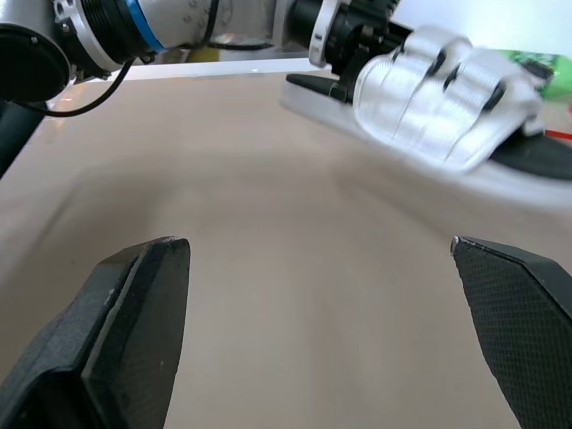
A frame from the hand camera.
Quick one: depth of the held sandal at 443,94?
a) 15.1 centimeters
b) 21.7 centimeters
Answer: b
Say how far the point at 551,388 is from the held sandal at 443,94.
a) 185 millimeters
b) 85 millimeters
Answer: a
